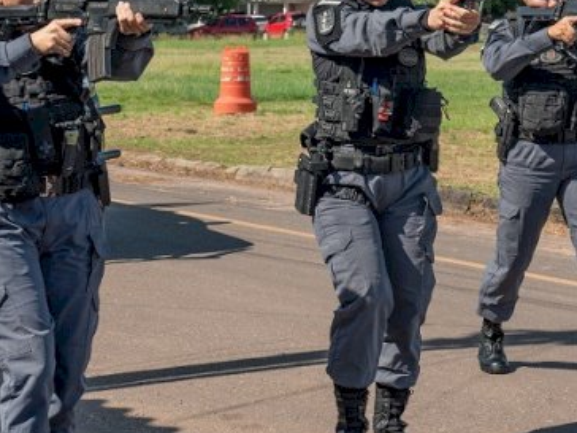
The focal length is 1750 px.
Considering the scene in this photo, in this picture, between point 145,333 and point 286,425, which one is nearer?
point 286,425

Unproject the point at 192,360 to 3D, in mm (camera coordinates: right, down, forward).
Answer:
(-462, 695, 8454)

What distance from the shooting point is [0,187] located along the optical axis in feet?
18.2

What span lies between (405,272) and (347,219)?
0.29 m

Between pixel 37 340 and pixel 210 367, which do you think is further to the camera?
pixel 210 367

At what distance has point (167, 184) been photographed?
652 inches

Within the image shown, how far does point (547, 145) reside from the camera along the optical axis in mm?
8102

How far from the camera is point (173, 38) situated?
75426 mm

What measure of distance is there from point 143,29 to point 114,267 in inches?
227

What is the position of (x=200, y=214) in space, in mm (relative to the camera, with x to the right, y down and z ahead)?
(-708, -13, 14108)

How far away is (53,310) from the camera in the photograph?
566cm

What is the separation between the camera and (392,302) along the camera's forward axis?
6369 millimetres

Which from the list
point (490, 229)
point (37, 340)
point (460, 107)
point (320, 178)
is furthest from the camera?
point (460, 107)

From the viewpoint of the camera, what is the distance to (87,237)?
5714 mm

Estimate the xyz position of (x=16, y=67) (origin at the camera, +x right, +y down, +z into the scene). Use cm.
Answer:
(-84, -46, 541)

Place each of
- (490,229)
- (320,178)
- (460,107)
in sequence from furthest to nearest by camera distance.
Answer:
1. (460,107)
2. (490,229)
3. (320,178)

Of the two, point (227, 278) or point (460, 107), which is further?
point (460, 107)

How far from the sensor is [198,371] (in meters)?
8.20

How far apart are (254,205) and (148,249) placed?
2.96 metres

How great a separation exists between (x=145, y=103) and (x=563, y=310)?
17645mm

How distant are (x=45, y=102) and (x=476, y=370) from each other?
10.8 ft

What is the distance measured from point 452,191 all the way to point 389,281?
8.48 m

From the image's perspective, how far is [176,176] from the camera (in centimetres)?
1745
